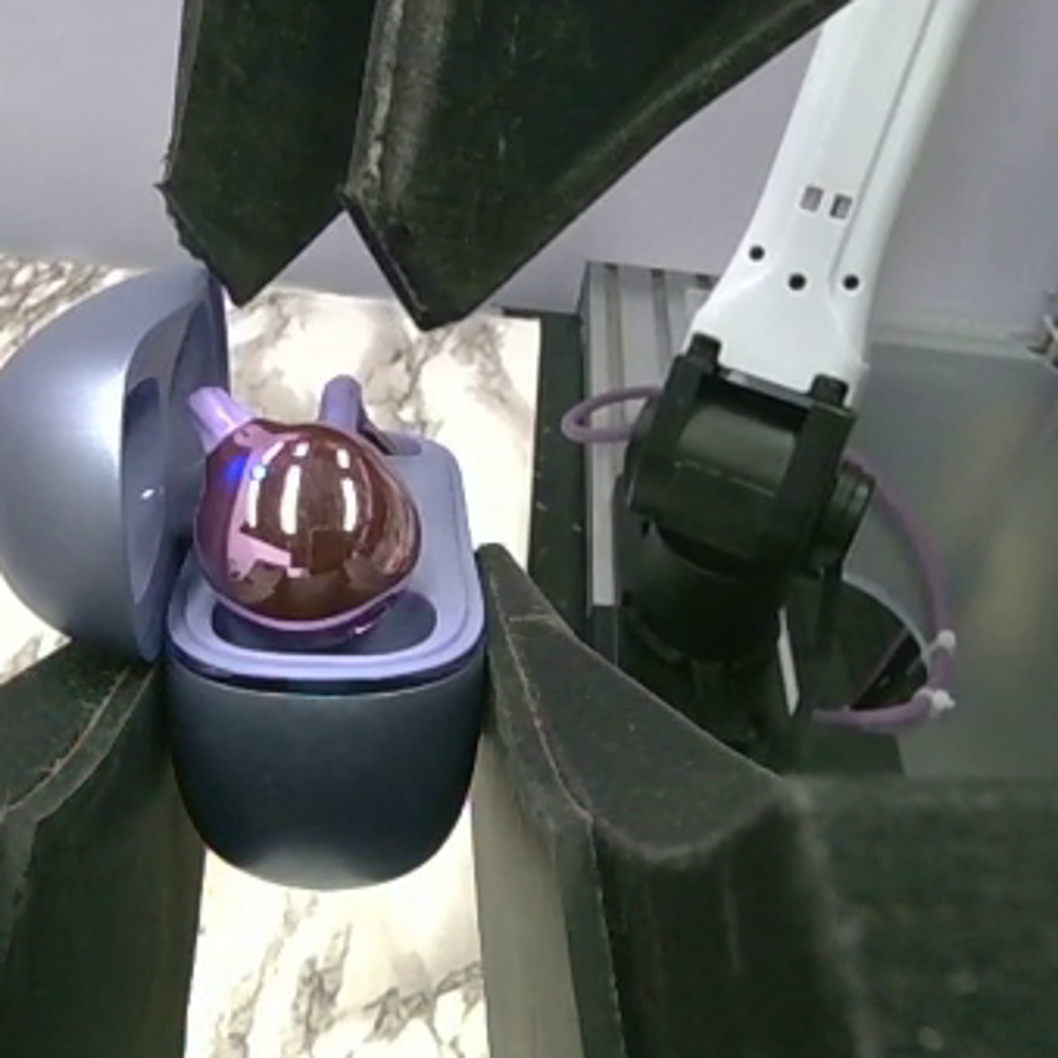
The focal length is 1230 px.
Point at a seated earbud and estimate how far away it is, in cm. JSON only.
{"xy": [307, 529], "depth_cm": 11.4}
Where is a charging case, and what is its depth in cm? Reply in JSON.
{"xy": [319, 763], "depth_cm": 11.2}
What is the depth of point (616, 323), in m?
0.75
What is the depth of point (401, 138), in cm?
9.4
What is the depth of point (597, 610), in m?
0.56
